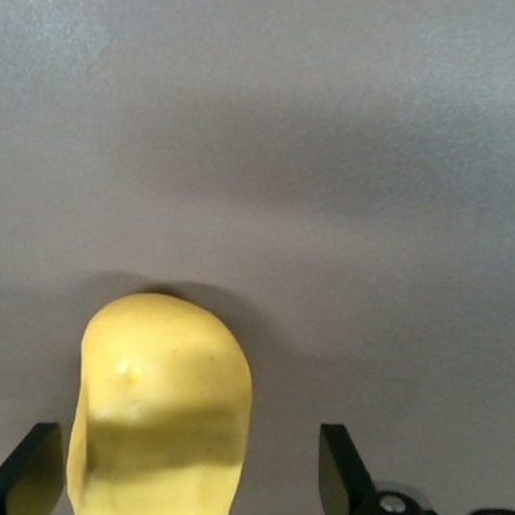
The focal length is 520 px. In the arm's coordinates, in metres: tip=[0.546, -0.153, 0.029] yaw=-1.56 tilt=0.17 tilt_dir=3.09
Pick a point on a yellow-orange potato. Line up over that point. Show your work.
Yellow-orange potato: pixel (159, 430)
Going straight down, the gripper lands at: (190, 464)
Error right in the image ≈ -0.008 m
Error up in the image ≈ 0.019 m
Image right, in the arm's axes = (cos(yaw), sin(yaw)) = (cos(-1.56), sin(-1.56)) = (0.011, -1.000)
Image up, in the arm's axes = (-sin(yaw), cos(yaw)) = (1.000, 0.011)
Move = error right × image right + error up × image up = -0.008 × (0.011, -1.000) + 0.019 × (1.000, 0.011) = (0.019, 0.008) m
Target = tip + move = (0.546, -0.153) + (0.019, 0.008) = (0.565, -0.145) m
Distance to move = √(0.019² + 0.008²) = 0.021 m
Lined up to begin with (within 0.02 m)? 0.021 ≥ 0.02, so no
